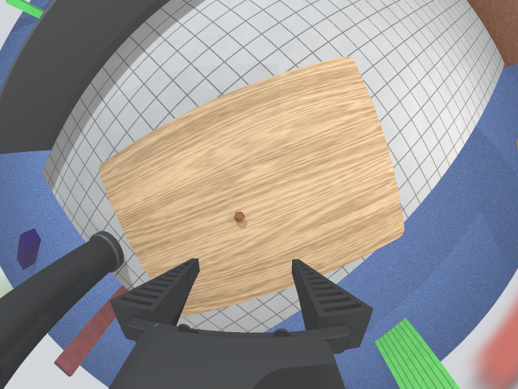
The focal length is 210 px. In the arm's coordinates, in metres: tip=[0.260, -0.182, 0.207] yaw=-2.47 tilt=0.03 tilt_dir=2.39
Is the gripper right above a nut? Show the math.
Nut: pixel (237, 220)
Spot straight below the gripper: (252, 198)
Error right in the picture: about -0.027 m
Error up in the picture: about -0.034 m
Picture right, in the arm's axes = (cos(yaw), sin(yaw)) = (cos(-2.47), sin(-2.47)) = (-0.783, -0.622)
Picture up, in the arm's axes = (-sin(yaw), cos(yaw)) = (0.622, -0.783)
Move = error right * picture right + error up * picture up = -0.027 * (-0.783, -0.622) + (-0.034) * (0.622, -0.783) = (0.000, 0.043) m
Target = tip + move = (0.260, -0.182) + (0.000, 0.043) = (0.260, -0.139) m
Length of the move = sqrt(0.000^2 + 0.043^2) = 0.043 m
Lined up (within 0.02 m)? 0.043 >= 0.02, so no
